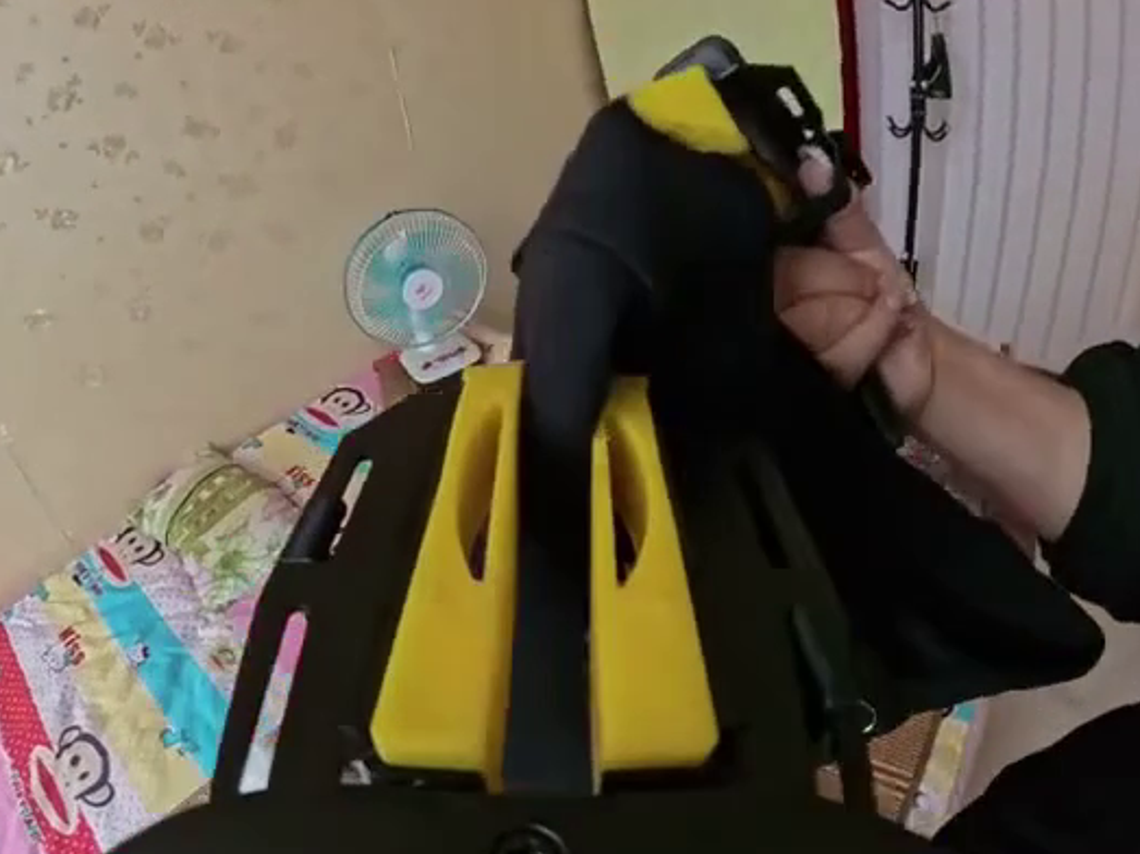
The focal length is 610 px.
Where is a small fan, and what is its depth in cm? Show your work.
Position in the image: (419, 275)
Endpoints: (378, 339), (477, 240)
Size in pixels = √((477 - 378)² + (339 - 240)²) = 140 px
Actual size ≈ 40.4 cm
Depth = focal length × actual size / size in pixels = 610 × 40.4 / 140 = 176.0 cm
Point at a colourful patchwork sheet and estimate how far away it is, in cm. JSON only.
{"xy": [86, 711], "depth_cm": 94.4}
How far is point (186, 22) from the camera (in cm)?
128.5
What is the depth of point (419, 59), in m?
1.80
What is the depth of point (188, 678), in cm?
103.3
